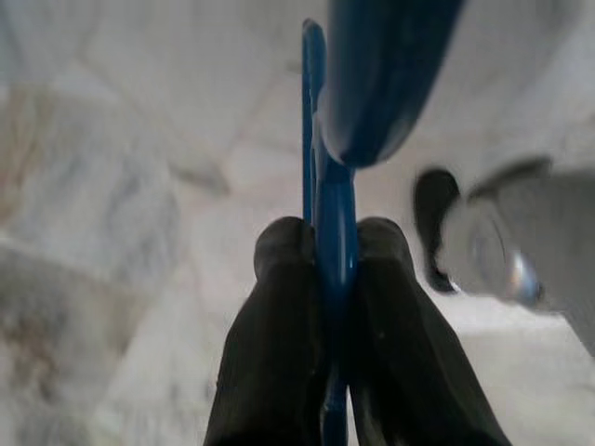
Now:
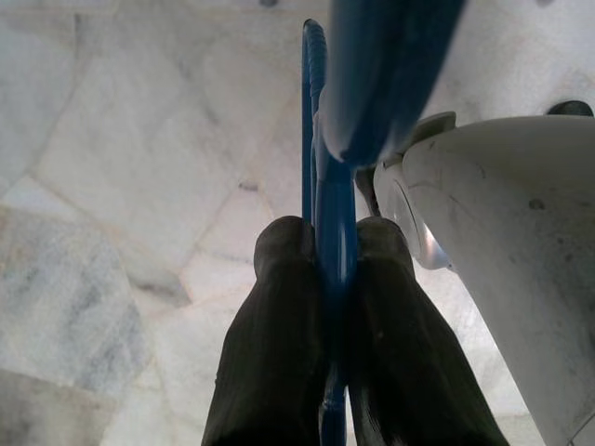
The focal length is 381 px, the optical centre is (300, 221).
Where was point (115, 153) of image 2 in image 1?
[163, 34]
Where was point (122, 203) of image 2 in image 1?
[167, 87]
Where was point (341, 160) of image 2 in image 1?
on the gripper
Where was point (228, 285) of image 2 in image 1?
[269, 175]
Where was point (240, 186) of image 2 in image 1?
[288, 67]
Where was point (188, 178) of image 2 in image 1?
[235, 60]
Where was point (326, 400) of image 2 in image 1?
on the gripper
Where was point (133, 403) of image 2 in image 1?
[166, 300]
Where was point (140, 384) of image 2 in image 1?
[175, 279]
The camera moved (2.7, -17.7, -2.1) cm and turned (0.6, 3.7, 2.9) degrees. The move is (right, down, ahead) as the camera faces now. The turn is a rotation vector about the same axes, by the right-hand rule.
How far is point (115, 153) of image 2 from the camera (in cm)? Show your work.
Same point in image 1: (163, 34)
Lens distortion: small
Without the rotation = (163, 34) rotated by (-0.6, -3.7, -2.9) degrees = (126, 42)
Disparity in y = 42 − 153 = -111 px
Pixels from centre = 42 − 221 = -179 px
Depth = (focal length × move down − pixels from centre × move ahead) / disparity = (381 × (-17.7) − (-179) × (-2.1)) / (-111) = (-6743.7 − 375.9) / (-111) = -7119.6 / (-111) = 64.1 cm
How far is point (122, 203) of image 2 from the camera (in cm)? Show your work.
Same point in image 1: (167, 87)
Lens distortion: small
Without the rotation = (167, 87) rotated by (-0.6, -3.7, -2.9) degrees = (133, 96)
Disparity in y = 96 − 203 = -107 px
Pixels from centre = 96 − 221 = -125 px
Depth = (focal length × move down − pixels from centre × move ahead) / disparity = (381 × (-17.7) − (-125) × (-2.1)) / (-107) = (-6743.7 − 262.5) / (-107) = -7006.2 / (-107) = 65.5 cm
